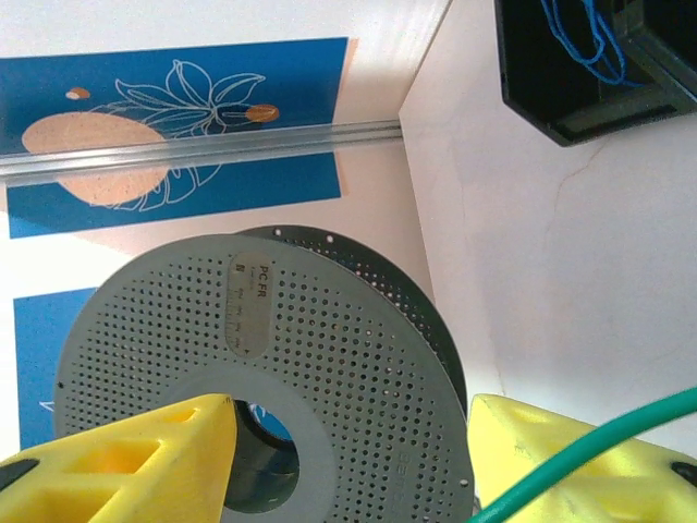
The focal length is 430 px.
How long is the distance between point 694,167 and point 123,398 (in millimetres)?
350

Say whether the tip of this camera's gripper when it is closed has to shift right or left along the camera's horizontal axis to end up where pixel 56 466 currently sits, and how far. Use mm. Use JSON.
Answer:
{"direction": "left", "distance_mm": 44}

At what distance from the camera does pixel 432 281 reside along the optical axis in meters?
0.78

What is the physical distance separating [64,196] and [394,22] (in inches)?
26.10

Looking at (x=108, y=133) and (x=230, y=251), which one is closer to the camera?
(x=230, y=251)

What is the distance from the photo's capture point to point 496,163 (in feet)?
1.66

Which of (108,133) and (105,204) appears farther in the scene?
(105,204)

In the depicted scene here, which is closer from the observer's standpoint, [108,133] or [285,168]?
[108,133]

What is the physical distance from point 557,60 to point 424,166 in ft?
1.37

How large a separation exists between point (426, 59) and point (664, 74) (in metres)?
0.50

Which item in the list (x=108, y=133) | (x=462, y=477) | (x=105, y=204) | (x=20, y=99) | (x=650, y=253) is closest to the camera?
(x=462, y=477)

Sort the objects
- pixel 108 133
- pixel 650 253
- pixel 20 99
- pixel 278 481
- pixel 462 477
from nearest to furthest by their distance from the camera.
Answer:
pixel 462 477 → pixel 278 481 → pixel 650 253 → pixel 20 99 → pixel 108 133

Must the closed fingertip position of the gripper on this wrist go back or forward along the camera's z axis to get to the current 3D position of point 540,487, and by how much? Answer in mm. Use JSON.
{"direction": "back", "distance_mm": 35}

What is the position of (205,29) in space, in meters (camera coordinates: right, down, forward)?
(-0.181, -0.297, 0.545)

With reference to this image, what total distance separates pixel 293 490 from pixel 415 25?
0.61 metres

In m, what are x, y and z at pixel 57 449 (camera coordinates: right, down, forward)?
(-0.046, 0.030, 0.067)

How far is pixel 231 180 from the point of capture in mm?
838

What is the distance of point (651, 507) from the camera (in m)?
0.06

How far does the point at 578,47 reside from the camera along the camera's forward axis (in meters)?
0.30

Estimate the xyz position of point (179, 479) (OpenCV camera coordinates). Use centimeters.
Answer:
(-2.6, 3.4, 6.6)

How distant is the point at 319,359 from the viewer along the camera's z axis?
0.17 m

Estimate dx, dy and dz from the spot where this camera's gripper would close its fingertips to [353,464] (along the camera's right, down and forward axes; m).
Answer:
(0.001, 0.048, 0.078)

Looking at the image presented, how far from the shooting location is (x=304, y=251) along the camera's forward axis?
166 millimetres

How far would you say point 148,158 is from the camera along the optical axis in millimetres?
809

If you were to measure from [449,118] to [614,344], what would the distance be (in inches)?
15.16

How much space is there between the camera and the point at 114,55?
560 mm

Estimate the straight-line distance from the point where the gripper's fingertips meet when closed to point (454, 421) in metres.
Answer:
0.08
